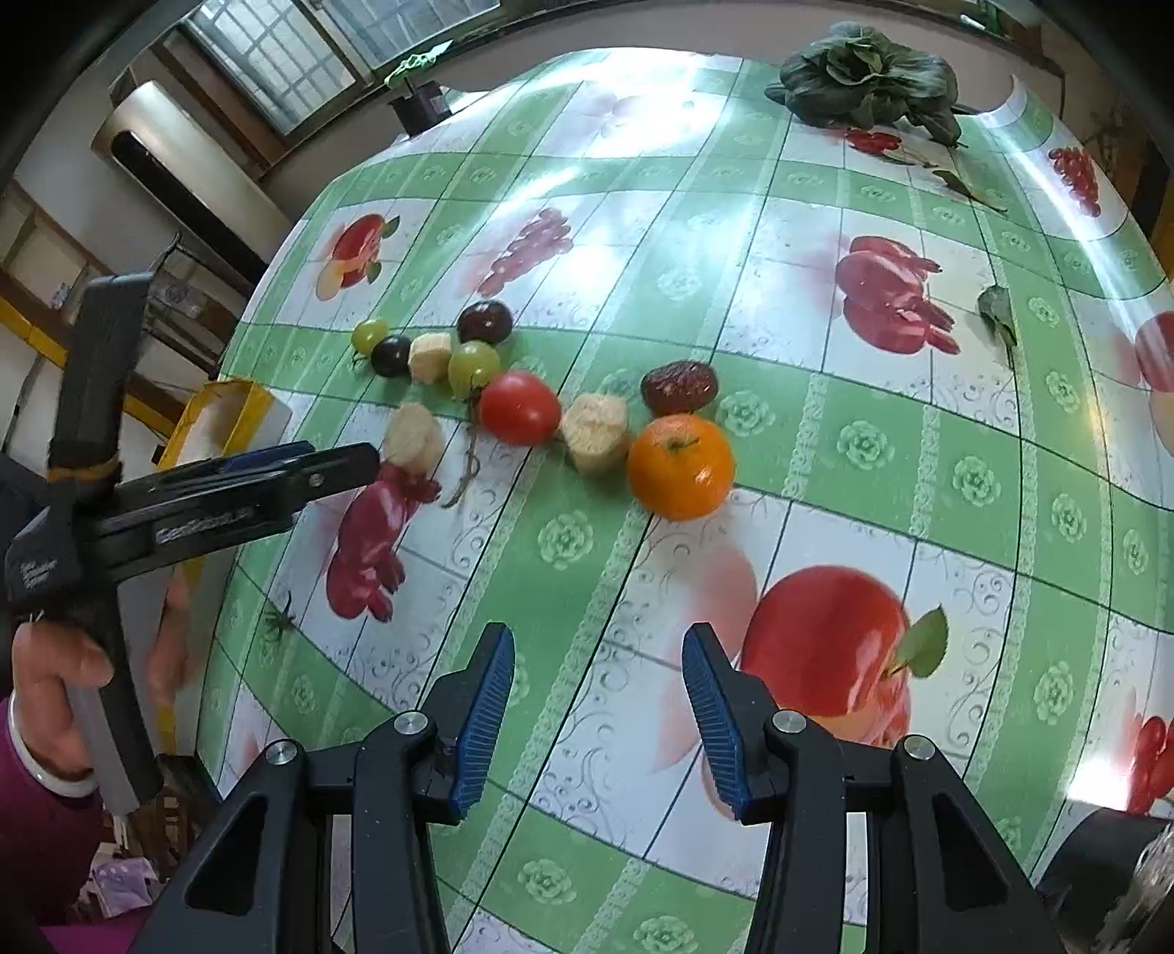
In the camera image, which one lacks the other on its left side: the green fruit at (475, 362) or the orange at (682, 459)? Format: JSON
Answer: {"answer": "the green fruit"}
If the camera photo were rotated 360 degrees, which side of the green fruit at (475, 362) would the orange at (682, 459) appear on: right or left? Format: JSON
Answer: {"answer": "right"}
